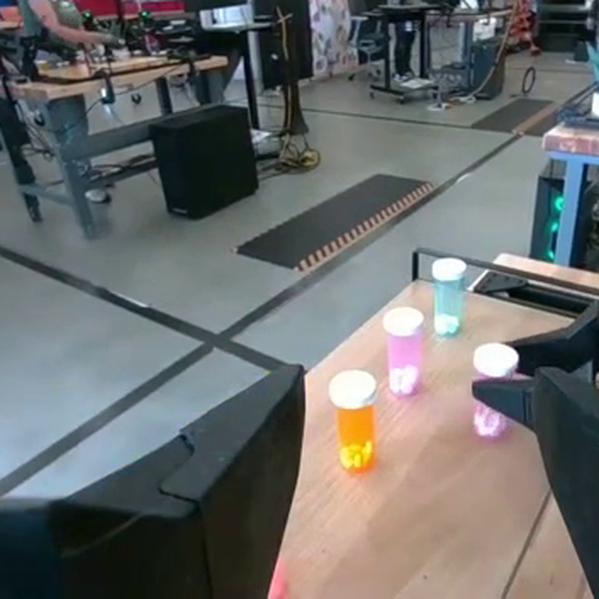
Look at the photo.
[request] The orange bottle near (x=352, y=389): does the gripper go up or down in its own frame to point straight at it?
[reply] Down
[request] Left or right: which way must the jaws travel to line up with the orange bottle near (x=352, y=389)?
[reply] Left
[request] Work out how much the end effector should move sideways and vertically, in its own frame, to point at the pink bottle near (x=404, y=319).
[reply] 0.006 m to the right and 0.087 m down
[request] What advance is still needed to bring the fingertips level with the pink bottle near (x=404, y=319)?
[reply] Around 0.252 m
